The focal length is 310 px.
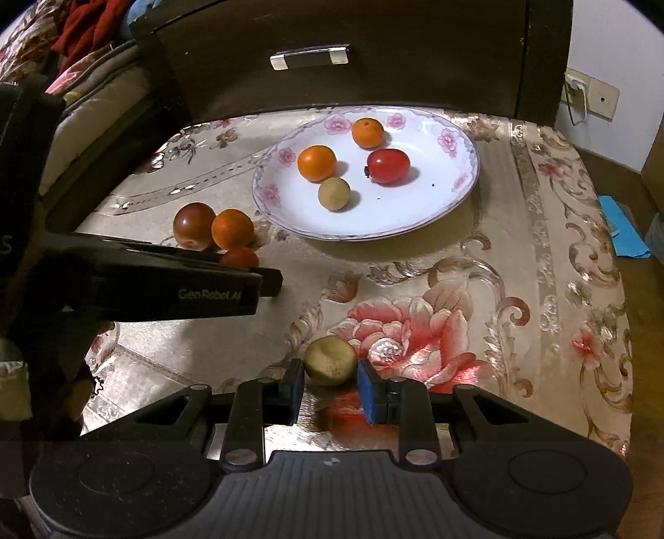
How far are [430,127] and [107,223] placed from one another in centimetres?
38.7

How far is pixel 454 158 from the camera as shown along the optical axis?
221 mm

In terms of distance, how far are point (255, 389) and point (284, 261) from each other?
145mm

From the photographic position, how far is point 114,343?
8.45 inches

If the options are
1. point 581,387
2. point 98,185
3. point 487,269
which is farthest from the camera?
point 98,185

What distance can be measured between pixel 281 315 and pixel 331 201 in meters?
0.09

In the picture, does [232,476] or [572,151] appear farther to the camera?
[572,151]

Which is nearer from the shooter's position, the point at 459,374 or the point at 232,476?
the point at 232,476

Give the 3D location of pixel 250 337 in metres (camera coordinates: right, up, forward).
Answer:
(-0.055, -0.030, 0.197)

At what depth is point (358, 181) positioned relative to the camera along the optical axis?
0.812ft

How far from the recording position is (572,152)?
0.23 meters

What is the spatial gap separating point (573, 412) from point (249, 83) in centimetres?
45.6

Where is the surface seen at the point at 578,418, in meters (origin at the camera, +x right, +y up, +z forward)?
(0.137, -0.071, 0.121)

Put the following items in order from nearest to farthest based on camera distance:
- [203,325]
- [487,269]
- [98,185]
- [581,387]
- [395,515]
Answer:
1. [395,515]
2. [581,387]
3. [487,269]
4. [203,325]
5. [98,185]

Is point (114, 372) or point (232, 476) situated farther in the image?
point (114, 372)

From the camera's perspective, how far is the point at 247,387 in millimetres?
93

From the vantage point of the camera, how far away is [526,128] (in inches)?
9.73

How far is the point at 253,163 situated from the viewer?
12.16 inches

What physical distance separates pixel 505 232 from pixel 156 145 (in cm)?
49.2

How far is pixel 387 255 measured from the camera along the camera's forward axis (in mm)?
209

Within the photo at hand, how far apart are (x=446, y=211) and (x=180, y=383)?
20.8cm

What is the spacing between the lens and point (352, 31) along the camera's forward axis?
233 mm

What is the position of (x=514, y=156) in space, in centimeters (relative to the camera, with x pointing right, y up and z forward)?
(17.4, 13.2, 23.9)
